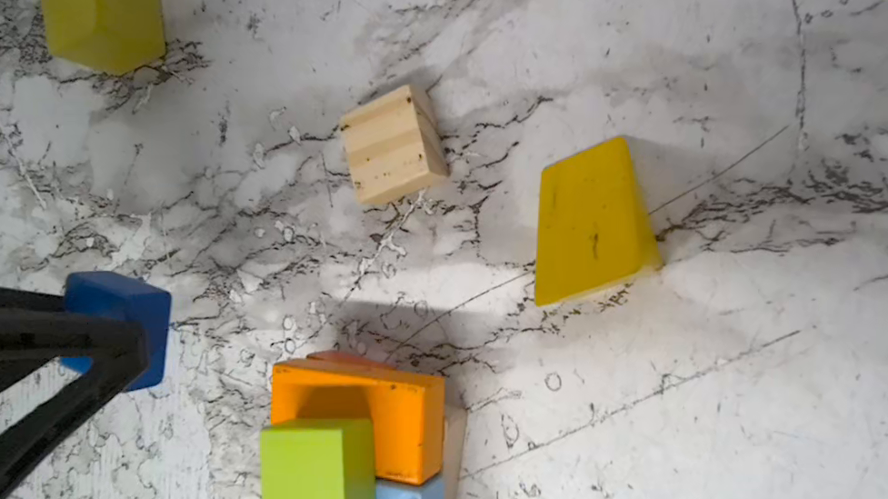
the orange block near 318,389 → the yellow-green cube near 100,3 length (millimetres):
167
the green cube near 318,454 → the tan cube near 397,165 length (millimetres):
88
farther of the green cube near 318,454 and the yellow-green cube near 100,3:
yellow-green cube
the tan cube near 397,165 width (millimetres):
32
